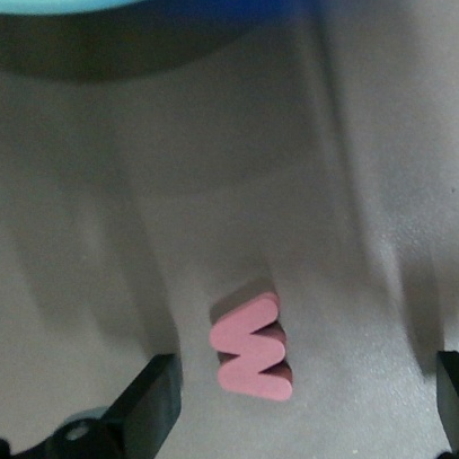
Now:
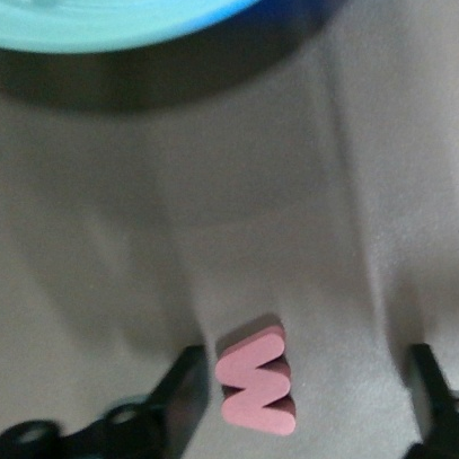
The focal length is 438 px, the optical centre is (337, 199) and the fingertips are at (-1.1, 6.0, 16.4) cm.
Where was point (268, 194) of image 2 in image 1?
[257, 159]
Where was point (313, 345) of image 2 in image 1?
[309, 312]
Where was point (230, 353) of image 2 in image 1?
[224, 320]
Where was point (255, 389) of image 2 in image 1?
[250, 355]
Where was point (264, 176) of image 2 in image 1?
[252, 141]
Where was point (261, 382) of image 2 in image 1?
[256, 348]
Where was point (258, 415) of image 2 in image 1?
[254, 381]
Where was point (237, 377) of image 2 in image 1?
[231, 343]
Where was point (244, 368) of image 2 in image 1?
[238, 334]
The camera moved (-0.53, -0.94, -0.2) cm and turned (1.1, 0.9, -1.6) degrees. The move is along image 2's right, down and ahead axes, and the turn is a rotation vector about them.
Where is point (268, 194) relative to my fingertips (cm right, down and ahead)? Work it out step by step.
Same point in image 1: (257, 159)
Lens distortion: small
With the camera's turn undone = (257, 159) rotated by (-1.1, -0.9, 1.6) degrees = (251, 165)
Disparity in y = 165 - 194 = -29 px
Pixels from centre = 165 - 199 = -34 px
Depth = (focal length * move down - pixels from centre * move ahead) / disparity = (438 * (-0.94) - (-34) * (-0.2)) / (-29) = (-411.72 - 6.8) / (-29) = -418.52 / (-29) = 14.4 cm
Right of the camera = (x - centre x) * depth / focal length = (268 - 337) * 14.4 / 438 = -2.3 cm
Down from the camera = (y - centre y) * depth / focal length = (194 - 199) * 14.4 / 438 = -0.2 cm
Offset = (right, down, depth) - fingertips = (-2.3, -0.2, 14.4) - (-1.1, 6.0, 16.4) = (-1.2, -6.2, -2.0) cm
Between the fingers? no
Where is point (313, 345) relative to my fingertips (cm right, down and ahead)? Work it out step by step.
Same point in image 1: (309, 312)
Lens distortion: small
With the camera's turn undone = (309, 312) rotated by (-1.1, -0.9, 1.6) degrees = (299, 320)
Disparity in y = 320 - 345 = -25 px
Pixels from centre = 320 - 199 = 121 px
Depth = (focal length * move down - pixels from centre * move ahead) / disparity = (438 * (-0.94) - 121 * (-0.2)) / (-25) = (-411.72 - (-24.2)) / (-25) = -387.52 / (-25) = 15.5 cm
Right of the camera = (x - centre x) * depth / focal length = (313 - 337) * 15.5 / 438 = -0.8 cm
Down from the camera = (y - centre y) * depth / focal length = (345 - 199) * 15.5 / 438 = 5.2 cm
Offset = (right, down, depth) - fingertips = (-0.8, 5.2, 15.5) - (-1.1, 6.0, 16.4) = (0.3, -0.8, -0.9) cm
Between the fingers? yes
